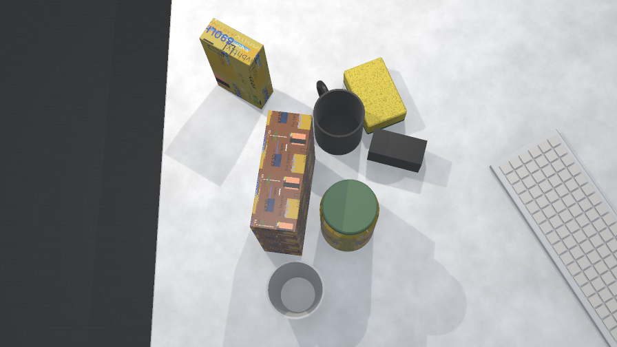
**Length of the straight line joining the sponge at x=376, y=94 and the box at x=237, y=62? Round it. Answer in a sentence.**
The 3D distance between the sponge at x=376, y=94 and the box at x=237, y=62 comes to 25 centimetres.

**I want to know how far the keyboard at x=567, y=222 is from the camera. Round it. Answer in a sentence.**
The range from the camera to the keyboard at x=567, y=222 is 108 centimetres.

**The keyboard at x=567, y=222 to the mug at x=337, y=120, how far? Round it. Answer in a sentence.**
The 3D distance between the keyboard at x=567, y=222 and the mug at x=337, y=120 comes to 41 centimetres.

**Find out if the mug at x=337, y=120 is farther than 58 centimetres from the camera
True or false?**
True.

